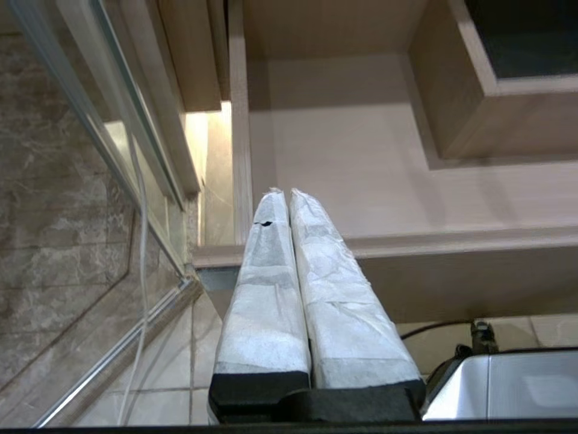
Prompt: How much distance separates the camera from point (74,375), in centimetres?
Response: 51.6 centimetres, roughly.

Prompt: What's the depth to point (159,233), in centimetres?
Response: Roughly 44.5 centimetres from the viewpoint.

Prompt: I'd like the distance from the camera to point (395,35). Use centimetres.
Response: Close to 53.9 centimetres.

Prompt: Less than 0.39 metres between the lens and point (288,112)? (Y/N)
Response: N.

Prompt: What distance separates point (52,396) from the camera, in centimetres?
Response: Estimated at 50.1 centimetres.

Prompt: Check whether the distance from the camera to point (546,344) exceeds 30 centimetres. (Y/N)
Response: Y.

